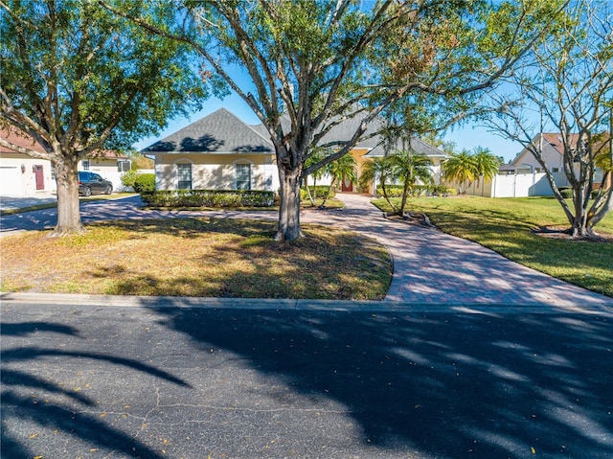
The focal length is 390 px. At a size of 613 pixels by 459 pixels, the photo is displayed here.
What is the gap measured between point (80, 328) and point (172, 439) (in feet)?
9.55

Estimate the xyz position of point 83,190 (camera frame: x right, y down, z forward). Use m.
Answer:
(-15.84, -2.79, 28.08)

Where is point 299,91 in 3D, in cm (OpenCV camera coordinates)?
(-18, -341, 976)

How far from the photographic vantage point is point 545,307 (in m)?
6.20

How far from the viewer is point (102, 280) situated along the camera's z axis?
7199mm

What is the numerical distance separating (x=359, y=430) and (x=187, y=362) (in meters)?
2.02

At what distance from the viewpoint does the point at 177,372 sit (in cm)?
397

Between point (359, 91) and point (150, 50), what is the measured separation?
5.51 m

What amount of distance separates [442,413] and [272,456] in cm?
148

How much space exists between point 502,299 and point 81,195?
2895 cm

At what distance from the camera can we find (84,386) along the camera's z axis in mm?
3654

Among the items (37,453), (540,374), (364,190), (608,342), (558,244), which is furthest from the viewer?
(364,190)

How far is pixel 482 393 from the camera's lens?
11.9ft

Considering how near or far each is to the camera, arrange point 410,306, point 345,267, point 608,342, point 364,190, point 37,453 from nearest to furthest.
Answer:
1. point 37,453
2. point 608,342
3. point 410,306
4. point 345,267
5. point 364,190

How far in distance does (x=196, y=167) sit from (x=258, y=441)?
19415 millimetres

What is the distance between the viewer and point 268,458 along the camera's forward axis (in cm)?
276

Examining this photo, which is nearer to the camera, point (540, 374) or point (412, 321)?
point (540, 374)

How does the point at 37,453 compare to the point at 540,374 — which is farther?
the point at 540,374

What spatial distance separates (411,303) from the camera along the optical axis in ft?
20.7

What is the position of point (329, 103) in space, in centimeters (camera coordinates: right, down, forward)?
(55, -292, 917)

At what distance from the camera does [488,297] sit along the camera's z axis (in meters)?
6.61

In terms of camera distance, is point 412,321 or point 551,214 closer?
point 412,321

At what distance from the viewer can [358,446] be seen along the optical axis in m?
2.90
